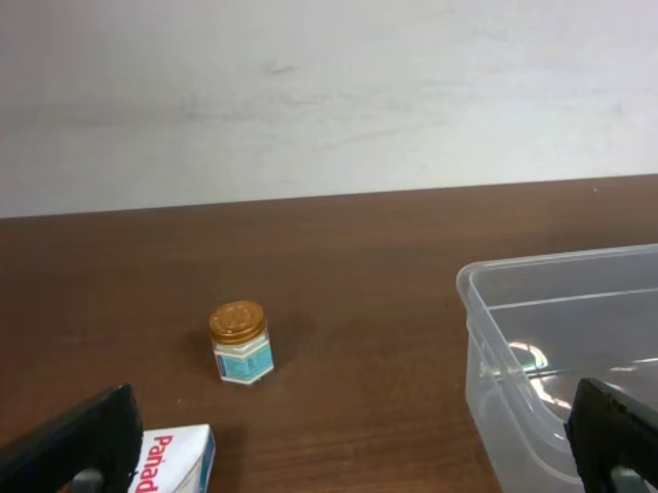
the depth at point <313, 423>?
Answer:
I'd estimate 29.5 centimeters.
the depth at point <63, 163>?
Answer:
I'd estimate 60.1 centimeters.
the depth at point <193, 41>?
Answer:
I'd estimate 53.5 centimeters.
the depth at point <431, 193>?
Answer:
I'd estimate 61.2 centimeters.
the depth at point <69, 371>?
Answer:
I'd estimate 35.7 centimeters.
